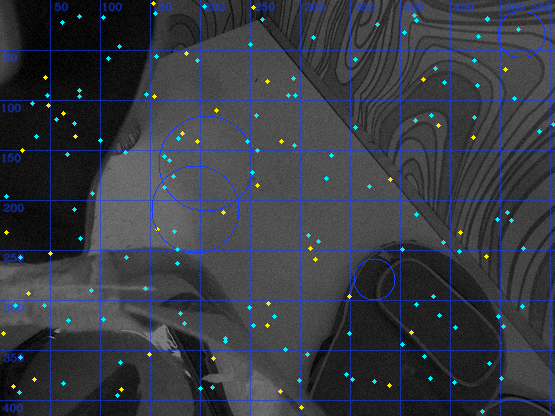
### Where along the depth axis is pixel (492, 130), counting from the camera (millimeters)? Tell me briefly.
366 millimetres.

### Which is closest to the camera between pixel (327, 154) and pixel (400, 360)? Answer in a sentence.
The closer one is pixel (400, 360).

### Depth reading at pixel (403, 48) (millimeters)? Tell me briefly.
Depth: 418 millimetres.

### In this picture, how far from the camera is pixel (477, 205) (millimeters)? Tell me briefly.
419 millimetres, roughly.

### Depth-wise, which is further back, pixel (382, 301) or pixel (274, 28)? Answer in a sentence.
Pixel (274, 28) is further away.

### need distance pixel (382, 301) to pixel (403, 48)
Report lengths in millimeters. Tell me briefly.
Close to 334 millimetres.

